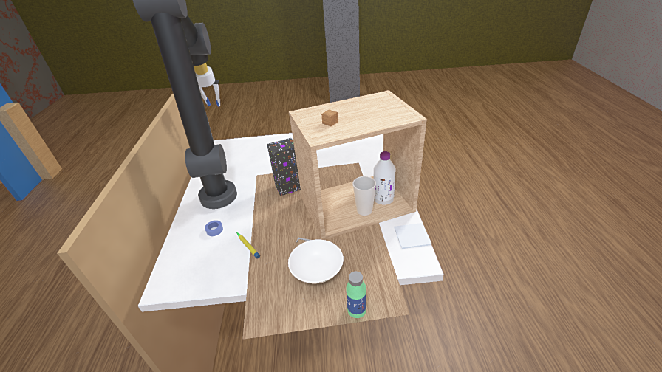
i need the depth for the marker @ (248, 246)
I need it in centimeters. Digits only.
98

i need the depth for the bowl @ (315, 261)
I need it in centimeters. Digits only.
93

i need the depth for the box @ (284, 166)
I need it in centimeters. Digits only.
111

